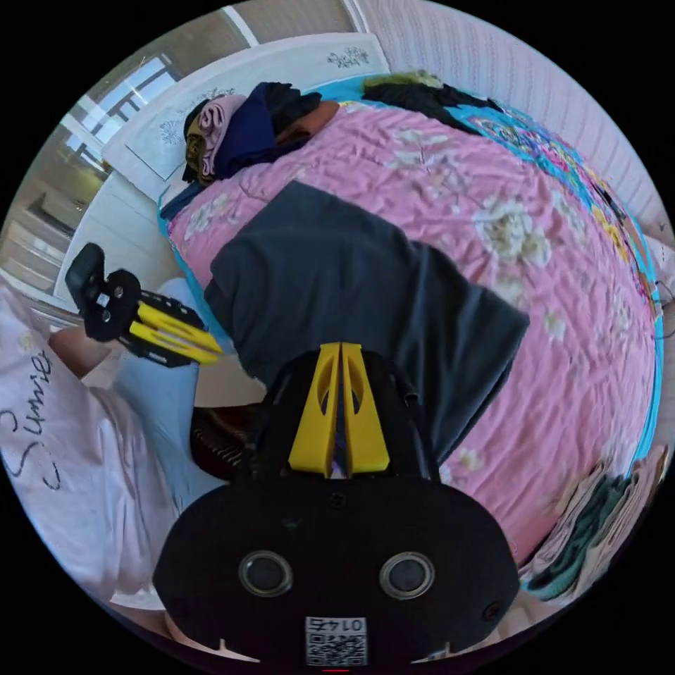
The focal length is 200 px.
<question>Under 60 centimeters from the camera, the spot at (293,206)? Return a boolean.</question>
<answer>True</answer>
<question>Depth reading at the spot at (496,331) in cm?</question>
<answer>16.5</answer>
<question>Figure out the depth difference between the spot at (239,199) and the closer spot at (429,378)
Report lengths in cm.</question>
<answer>15.8</answer>
